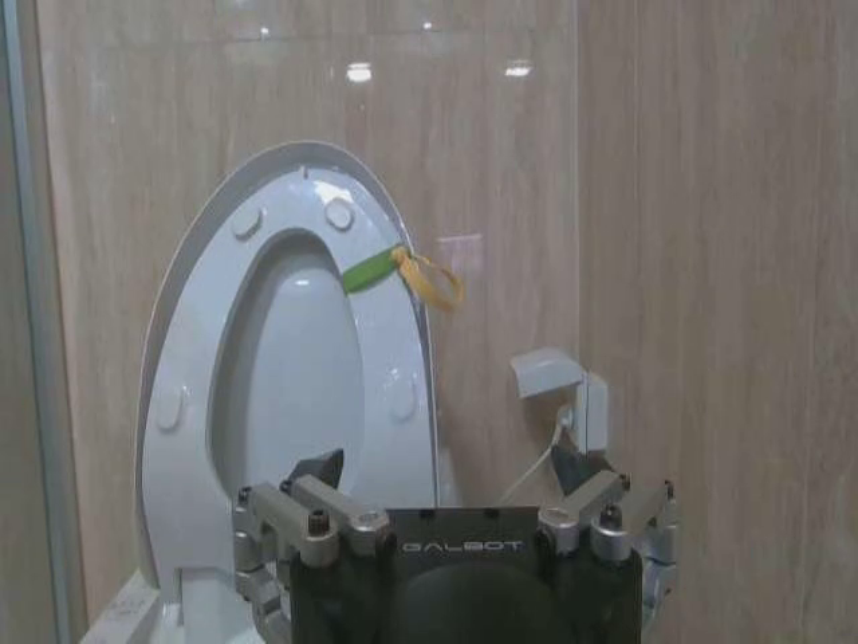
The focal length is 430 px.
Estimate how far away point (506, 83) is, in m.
0.87
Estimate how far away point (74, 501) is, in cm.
88.5
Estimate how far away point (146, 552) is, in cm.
55.1
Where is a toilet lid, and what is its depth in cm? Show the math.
Pixel: (272, 369)
Edges: (141, 376), (430, 361)
Size in pixels = √((430 − 141)² + (376 − 361)²) = 289 px
Actual size ≈ 36.8 cm
Distance = focal length × actual size ÷ size in pixels = 430 × 36.8 ÷ 289 = 54.8 cm
